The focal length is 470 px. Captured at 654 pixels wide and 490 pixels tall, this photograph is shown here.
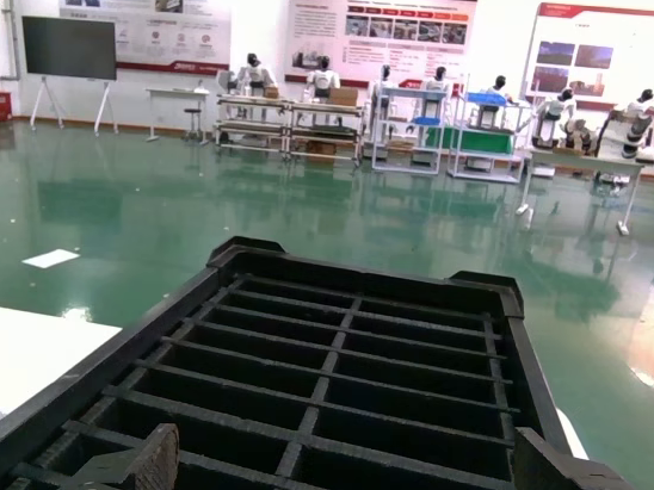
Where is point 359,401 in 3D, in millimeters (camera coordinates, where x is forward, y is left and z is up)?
(376, -26, -125)

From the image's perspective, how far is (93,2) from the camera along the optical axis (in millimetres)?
6252

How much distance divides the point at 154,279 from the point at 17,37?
617.1cm

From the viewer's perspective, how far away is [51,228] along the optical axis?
3098 millimetres

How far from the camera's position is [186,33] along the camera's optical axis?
6.252m

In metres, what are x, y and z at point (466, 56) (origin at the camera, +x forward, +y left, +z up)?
(5.918, -1.765, 2.398)

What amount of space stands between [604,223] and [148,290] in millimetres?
4241

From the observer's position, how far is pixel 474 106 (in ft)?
18.595

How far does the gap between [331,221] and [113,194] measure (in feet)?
6.219

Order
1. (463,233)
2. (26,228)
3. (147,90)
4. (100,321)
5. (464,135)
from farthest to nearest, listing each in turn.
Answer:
1. (147,90)
2. (464,135)
3. (463,233)
4. (26,228)
5. (100,321)

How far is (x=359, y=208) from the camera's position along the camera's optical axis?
426.8 centimetres

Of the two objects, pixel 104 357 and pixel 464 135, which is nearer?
pixel 104 357

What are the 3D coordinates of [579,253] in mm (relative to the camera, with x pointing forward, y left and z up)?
(3645, -1954, -64)

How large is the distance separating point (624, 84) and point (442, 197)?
9.547ft

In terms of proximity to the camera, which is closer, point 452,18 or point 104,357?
point 104,357

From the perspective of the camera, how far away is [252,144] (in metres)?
6.435

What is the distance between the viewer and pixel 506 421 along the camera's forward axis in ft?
1.131

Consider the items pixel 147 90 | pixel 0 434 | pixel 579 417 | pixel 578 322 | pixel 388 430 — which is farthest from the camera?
pixel 147 90

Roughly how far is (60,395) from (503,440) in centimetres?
29.3

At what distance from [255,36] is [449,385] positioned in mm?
6561

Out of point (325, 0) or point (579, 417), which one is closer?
point (579, 417)

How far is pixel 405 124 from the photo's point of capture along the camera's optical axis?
5922mm

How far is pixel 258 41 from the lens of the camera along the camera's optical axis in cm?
619.2
